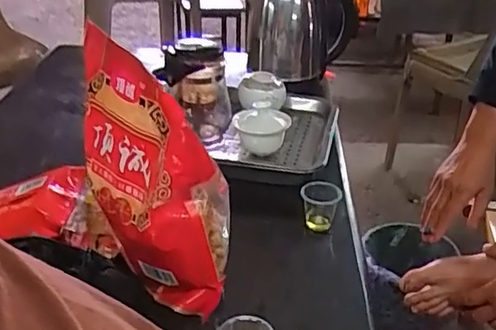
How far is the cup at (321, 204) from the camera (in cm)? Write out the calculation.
Edge pixels: (321, 180), (321, 233)
True size ≈ 7.0 cm
Size in the image = 233 - 180 = 53 px
Focal length ≈ 580 px
Depth = focal length * true size / size in the image = 580 * 7.0 / 53 = 76.6 cm
